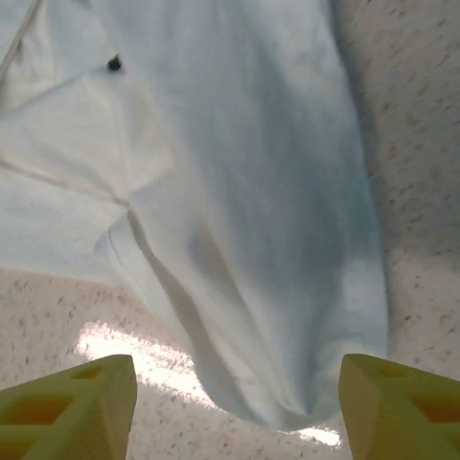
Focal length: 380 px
The shirt located at x=268, y=287 lies to the gripper's right.
From the viewpoint of this photo, the shirt located at x=268, y=287 is eighteen centimetres away.
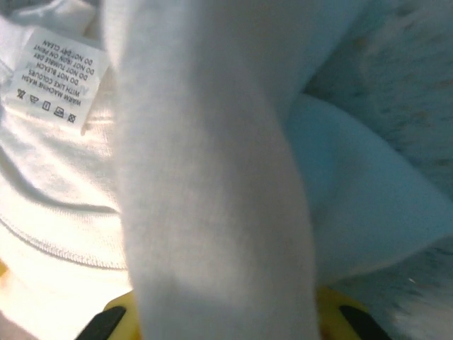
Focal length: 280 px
The care label located at x=60, y=78 lies to the gripper's left.
From the viewpoint of this photo, the t-shirt located at x=212, y=212 is seven centimetres away.
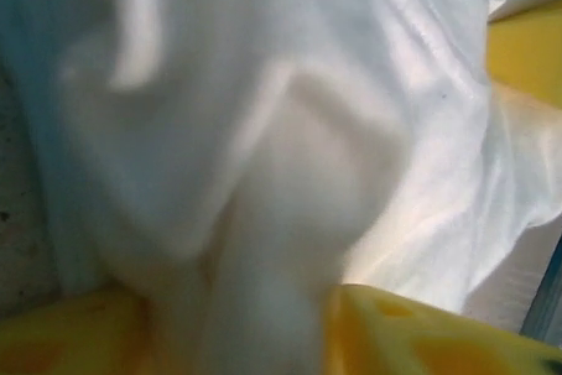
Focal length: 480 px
From the viewpoint of this photo, the t-shirt located at x=234, y=207 is eight centimetres away.
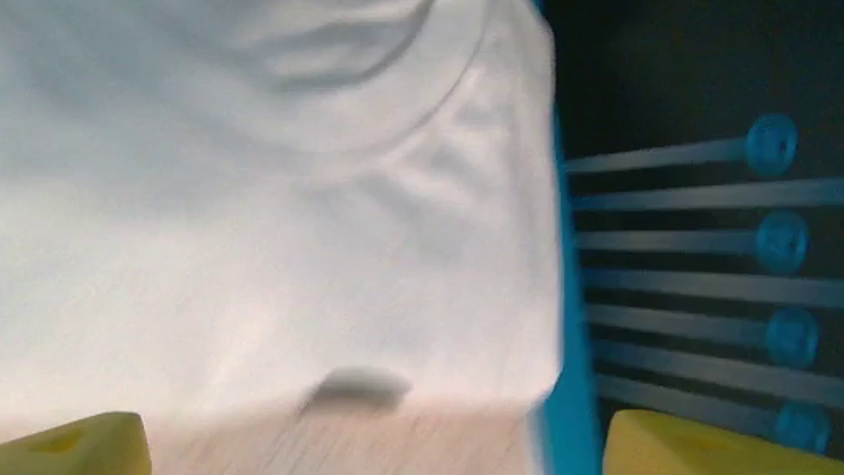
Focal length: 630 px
From the viewpoint of this photo, the blue rail located at x=557, y=463 is thirty centimetres away.
